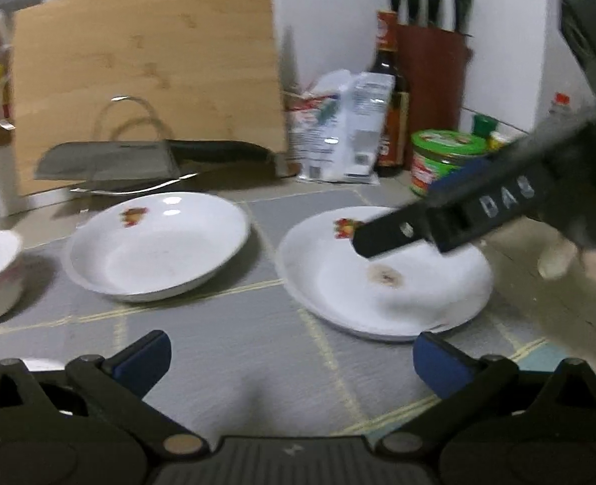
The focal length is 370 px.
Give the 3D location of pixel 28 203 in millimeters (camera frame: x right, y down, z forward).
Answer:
(-406, -59, 455)

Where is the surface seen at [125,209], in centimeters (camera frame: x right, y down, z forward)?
(-19.3, -3.7, 38.8)

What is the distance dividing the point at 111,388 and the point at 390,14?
51.5 cm

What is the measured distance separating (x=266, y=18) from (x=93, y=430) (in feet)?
1.620

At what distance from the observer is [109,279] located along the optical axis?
318 millimetres

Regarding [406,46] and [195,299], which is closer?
[195,299]

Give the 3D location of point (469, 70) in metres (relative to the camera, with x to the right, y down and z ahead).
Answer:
(0.271, -0.270, 0.501)

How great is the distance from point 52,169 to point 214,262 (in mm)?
242

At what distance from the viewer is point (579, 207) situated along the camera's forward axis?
0.140 meters

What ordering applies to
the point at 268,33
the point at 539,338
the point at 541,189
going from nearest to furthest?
the point at 541,189
the point at 539,338
the point at 268,33

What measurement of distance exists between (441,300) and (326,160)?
0.263 m

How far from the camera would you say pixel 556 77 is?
0.384 metres

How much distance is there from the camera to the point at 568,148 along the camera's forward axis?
106 mm

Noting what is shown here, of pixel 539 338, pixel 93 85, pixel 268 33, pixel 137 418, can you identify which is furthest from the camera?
pixel 268 33

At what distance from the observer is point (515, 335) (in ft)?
0.880

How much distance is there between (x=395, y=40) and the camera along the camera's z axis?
17.51 inches

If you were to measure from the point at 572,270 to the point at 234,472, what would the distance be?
1.438ft

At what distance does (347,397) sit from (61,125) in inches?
16.61

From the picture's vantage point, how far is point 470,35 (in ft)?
1.484

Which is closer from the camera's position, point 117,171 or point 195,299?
point 195,299

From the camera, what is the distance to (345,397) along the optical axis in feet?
0.746

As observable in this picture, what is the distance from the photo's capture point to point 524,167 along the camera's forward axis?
0.112 m

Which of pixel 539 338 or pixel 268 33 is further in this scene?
pixel 268 33
